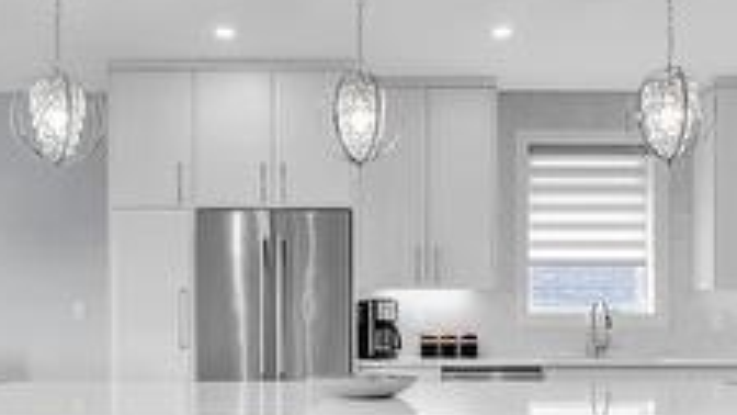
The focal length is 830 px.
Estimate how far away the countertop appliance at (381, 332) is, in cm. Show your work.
Endpoints: (379, 297), (379, 361)
True size ≈ 38.8 cm
Size in the image = 361 − 297 = 64 px
Depth = focal length × true size ÷ size in the image = 830 × 38.8 ÷ 64 = 503.2 cm
